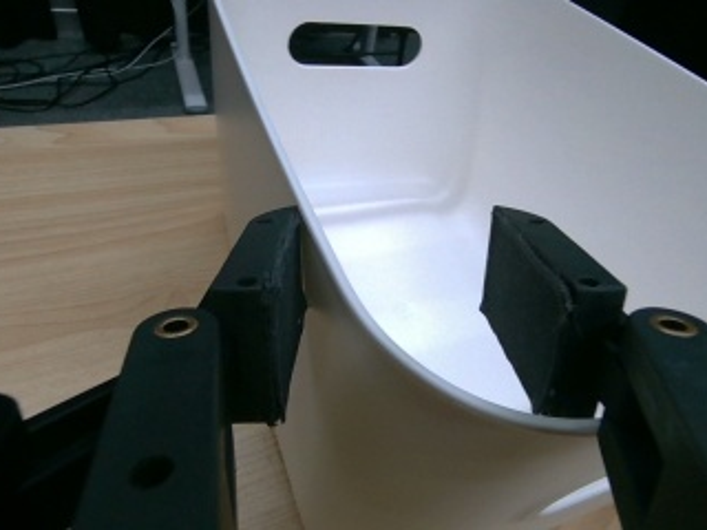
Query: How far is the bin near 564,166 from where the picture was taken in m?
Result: approx. 0.257 m
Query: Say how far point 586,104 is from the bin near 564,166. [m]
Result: approx. 0.033 m
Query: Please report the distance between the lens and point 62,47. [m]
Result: approx. 1.707 m
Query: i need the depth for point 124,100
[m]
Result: approx. 1.547 m
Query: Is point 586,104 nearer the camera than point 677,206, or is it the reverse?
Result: point 677,206
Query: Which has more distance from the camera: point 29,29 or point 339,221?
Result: point 29,29
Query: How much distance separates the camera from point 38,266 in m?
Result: approx. 0.254 m
